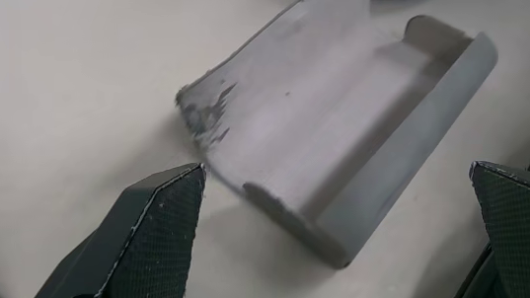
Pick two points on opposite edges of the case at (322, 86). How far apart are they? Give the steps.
Actual size ≈ 10.0 cm
Edge pixels: (254, 35), (423, 162)
Apparent size = √((423 − 254)² + (162 − 35)²) = 211 px
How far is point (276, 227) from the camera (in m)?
0.182
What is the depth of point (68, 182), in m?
0.198
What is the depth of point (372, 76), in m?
0.241
